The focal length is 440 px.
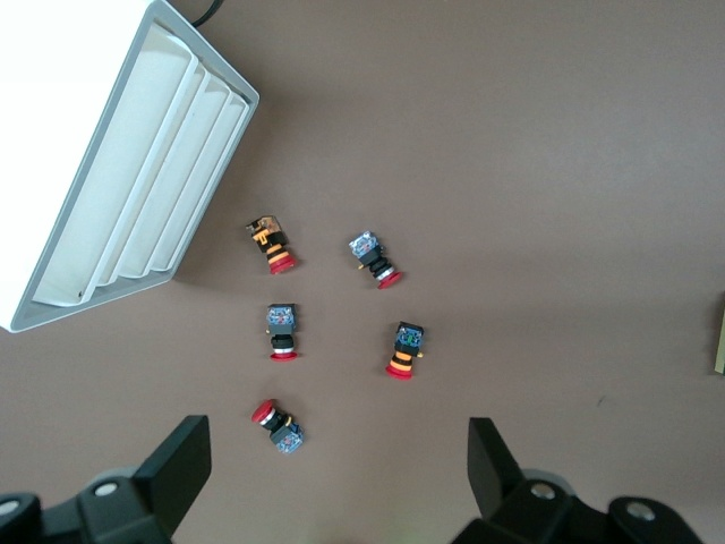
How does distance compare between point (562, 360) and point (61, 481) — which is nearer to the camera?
point (562, 360)

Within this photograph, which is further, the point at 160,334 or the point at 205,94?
the point at 160,334

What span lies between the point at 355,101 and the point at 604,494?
689 mm

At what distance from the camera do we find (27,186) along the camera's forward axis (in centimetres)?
32.8

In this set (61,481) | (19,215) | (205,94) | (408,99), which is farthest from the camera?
(61,481)

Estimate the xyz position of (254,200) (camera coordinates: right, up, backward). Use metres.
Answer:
(-0.155, 0.107, -0.609)

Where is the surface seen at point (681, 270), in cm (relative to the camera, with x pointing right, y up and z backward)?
(44.4, 0.9, -61.3)

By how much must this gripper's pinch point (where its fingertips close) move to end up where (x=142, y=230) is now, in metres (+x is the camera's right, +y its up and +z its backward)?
(-0.237, 0.113, -0.318)

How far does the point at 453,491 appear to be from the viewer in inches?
26.39

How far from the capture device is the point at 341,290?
626 millimetres

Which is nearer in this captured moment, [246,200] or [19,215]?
[19,215]

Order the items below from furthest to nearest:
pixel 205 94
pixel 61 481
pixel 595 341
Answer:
pixel 61 481 → pixel 595 341 → pixel 205 94

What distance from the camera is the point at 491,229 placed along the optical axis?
1.998ft

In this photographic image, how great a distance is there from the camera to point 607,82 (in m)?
0.577

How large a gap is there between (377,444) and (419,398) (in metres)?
0.097

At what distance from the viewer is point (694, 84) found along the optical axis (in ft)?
1.889

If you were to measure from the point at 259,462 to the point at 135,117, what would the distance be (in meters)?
0.519

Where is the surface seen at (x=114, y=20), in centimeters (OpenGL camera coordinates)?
(-17.7, 18.0, -30.7)

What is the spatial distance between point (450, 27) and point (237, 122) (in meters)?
0.305

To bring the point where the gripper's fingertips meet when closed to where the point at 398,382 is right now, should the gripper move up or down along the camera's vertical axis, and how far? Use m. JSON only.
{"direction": "down", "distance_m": 0.093}

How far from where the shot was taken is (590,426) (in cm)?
65.1

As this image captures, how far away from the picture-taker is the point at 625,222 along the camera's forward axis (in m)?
0.605

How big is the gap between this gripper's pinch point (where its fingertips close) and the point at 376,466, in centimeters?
55.1

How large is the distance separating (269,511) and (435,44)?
72.2 cm

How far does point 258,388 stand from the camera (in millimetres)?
650

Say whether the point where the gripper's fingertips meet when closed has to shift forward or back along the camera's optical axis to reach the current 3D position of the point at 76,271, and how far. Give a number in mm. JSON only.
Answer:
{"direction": "forward", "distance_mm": 226}

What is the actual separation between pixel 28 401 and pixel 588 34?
0.953 metres
